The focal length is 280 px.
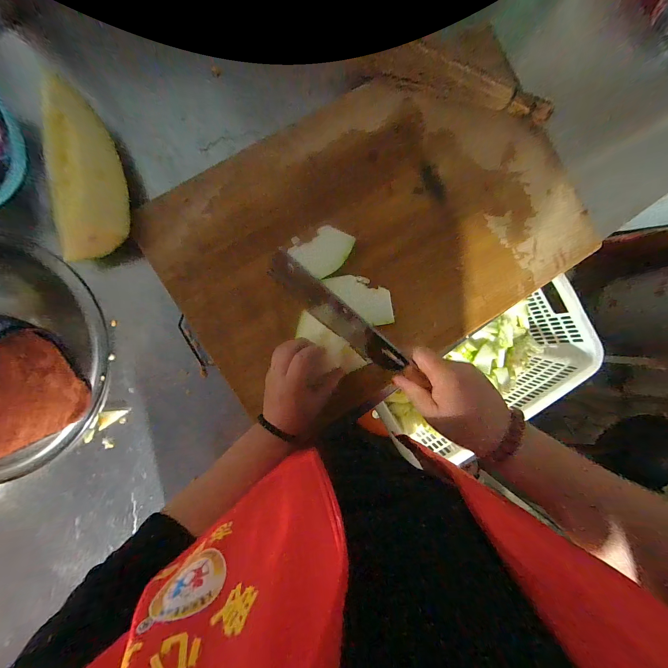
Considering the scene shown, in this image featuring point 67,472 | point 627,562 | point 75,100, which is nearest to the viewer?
point 627,562

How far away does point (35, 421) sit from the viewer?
0.380m

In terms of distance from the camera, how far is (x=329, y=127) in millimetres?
436

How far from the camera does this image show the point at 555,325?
0.746 meters

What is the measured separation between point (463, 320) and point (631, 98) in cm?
69.9

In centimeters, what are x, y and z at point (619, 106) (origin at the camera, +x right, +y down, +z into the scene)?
(65.5, -52.2, 64.9)

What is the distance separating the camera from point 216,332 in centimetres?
42.9

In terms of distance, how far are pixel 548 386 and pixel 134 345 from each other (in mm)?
889

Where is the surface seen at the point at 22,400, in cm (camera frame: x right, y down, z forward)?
(-39.7, 8.5, 36.0)

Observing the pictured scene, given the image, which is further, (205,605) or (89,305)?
(89,305)

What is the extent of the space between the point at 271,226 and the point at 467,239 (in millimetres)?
319

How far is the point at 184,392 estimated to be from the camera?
0.454 metres

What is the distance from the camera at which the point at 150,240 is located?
0.414 meters

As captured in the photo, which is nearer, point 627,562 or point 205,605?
point 205,605

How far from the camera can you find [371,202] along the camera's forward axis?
46.2 centimetres

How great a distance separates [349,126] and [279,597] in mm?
549

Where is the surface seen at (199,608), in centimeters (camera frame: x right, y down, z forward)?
(-6.8, 14.0, 14.4)

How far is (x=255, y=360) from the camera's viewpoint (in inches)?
16.91

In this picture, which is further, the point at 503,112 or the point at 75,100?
the point at 503,112

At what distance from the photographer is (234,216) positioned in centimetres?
43.1

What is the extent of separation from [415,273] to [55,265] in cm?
54.3

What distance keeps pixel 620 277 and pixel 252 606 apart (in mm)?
1469

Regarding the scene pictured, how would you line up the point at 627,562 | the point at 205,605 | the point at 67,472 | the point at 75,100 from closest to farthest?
1. the point at 205,605
2. the point at 627,562
3. the point at 75,100
4. the point at 67,472
